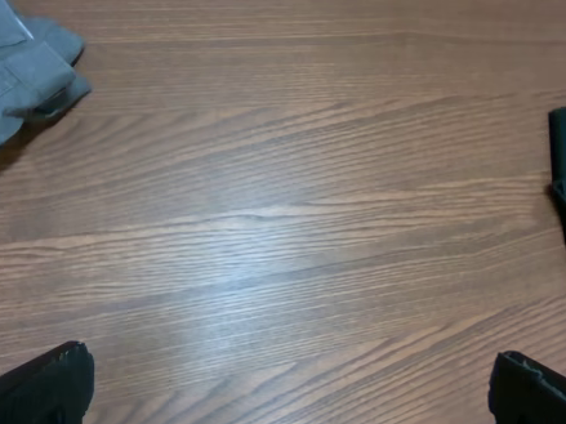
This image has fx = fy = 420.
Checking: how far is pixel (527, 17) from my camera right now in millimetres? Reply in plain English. I'd estimate 641 millimeters.
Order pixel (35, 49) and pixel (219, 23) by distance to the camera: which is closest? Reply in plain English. Pixel (35, 49) is closer.
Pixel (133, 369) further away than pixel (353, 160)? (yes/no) no
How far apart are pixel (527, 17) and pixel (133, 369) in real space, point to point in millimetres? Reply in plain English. They're about 732 millimeters apart.
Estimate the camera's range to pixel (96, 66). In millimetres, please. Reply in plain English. I'd estimate 457 millimeters.
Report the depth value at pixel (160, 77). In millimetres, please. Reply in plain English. 470 millimeters, roughly.
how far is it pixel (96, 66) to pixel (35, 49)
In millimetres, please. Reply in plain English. It comes to 92 millimeters.
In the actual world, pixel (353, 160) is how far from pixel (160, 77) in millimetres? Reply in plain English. 239 millimeters or so.
